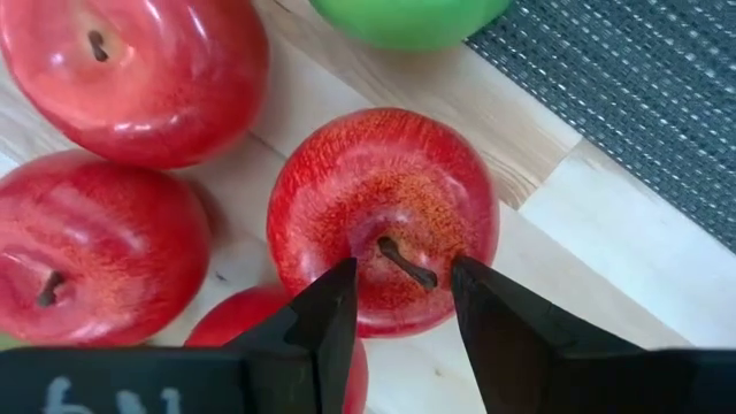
If a marble started at the red apple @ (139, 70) and rolled straight toward the left edge of the photo, would it cross the photo's centre line?
no
To put the red apple dead centre, is aiming the camera a bit more to the right the correct fix?
no
